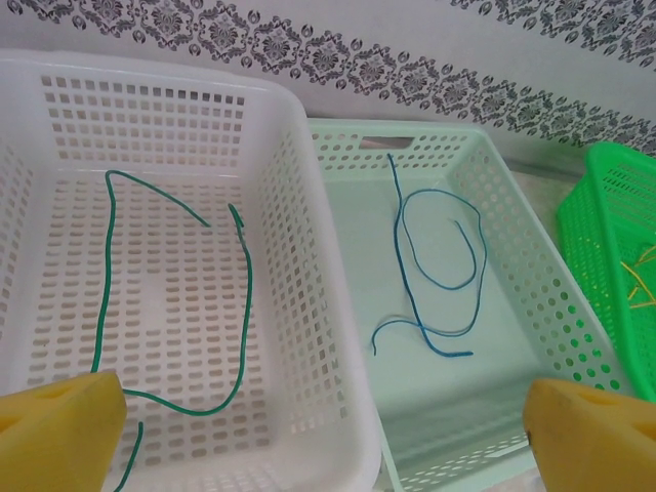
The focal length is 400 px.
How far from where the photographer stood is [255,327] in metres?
0.36

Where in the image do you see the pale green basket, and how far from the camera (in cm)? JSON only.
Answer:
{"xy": [492, 154], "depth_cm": 46.4}

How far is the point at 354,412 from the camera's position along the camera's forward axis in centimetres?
24.7

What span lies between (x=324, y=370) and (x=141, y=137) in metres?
0.27

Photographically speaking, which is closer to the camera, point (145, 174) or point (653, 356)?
point (145, 174)

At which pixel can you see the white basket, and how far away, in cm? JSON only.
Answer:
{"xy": [154, 72], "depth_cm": 34.1}

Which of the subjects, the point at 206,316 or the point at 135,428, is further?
the point at 206,316

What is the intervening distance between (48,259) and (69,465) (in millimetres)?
316

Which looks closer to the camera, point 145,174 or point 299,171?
point 299,171

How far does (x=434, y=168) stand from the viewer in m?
0.52

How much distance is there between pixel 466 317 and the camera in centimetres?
43.2

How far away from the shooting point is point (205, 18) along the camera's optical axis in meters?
0.43

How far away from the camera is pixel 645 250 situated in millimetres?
578

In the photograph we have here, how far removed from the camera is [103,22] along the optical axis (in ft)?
1.41

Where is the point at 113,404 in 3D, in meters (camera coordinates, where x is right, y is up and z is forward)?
(-0.047, -0.035, 0.091)

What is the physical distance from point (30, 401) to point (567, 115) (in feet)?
2.20

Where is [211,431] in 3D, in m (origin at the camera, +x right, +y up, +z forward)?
(-0.083, -0.138, 0.305)

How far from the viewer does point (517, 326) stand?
1.462 ft

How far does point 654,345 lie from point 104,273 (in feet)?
2.04

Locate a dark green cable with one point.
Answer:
(248,296)
